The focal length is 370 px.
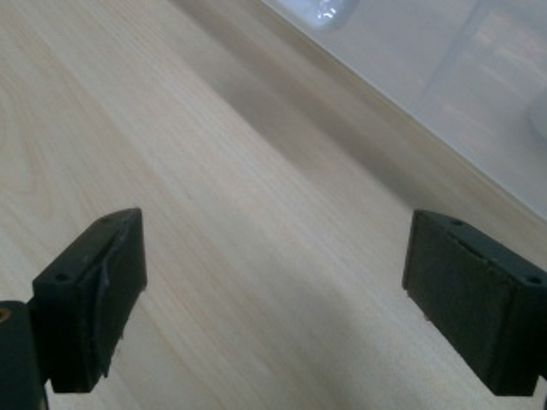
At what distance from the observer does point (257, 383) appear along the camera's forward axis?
0.411ft

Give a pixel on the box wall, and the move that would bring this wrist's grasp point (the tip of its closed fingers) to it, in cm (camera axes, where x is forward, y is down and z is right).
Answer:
(477, 103), offset (6.7, -5.3, 9.5)

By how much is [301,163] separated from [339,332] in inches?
2.73

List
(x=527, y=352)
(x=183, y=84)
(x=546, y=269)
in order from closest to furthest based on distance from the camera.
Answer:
(x=527, y=352), (x=546, y=269), (x=183, y=84)

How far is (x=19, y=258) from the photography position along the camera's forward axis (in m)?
0.136

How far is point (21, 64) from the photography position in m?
0.175

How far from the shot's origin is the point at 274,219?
5.89 inches

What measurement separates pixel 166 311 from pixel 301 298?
0.163ft

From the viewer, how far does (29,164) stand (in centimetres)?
15.2

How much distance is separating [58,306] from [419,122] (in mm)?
161

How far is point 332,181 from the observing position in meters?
0.158

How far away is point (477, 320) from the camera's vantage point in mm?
77

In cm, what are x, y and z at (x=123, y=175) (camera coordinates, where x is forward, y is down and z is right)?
(15.3, -1.3, -6.4)

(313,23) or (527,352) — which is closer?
(527,352)

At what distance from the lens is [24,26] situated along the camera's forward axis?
0.185 meters

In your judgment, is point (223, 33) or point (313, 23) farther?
point (223, 33)

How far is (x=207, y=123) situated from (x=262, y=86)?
0.108ft

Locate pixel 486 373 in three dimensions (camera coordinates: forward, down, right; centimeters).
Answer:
(7.5, 3.2, 4.1)
